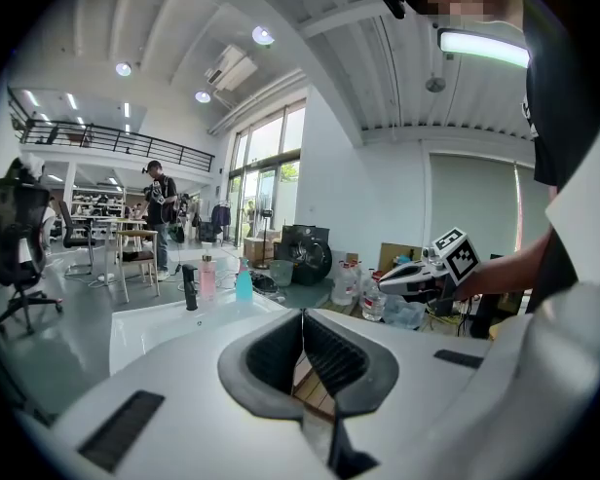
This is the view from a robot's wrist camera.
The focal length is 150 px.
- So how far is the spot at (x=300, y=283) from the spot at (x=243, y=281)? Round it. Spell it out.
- One hundred sixty-nine centimetres
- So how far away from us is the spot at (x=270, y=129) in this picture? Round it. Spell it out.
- Four hundred twenty-seven centimetres
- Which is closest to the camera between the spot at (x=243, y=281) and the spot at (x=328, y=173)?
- The spot at (x=243, y=281)
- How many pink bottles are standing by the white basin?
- Just one.
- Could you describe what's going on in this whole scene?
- A dark-padded gripper fills the foreground, facing a white basin with some colourful bottles near it. On the right, someone holds a white device with black-and-white square markers, close to some clear plastic bottles. Further back on the left, a person in a cap and dark top stands near desks and chairs.
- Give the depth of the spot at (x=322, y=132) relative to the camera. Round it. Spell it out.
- Two hundred eighty-one centimetres
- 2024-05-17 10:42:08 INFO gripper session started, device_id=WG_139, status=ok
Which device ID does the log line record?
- The log line records the device ID WG_139.
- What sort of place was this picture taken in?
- It was taken in a bright, high-ceilinged indoor workspace with tall windows and a railed upper level.
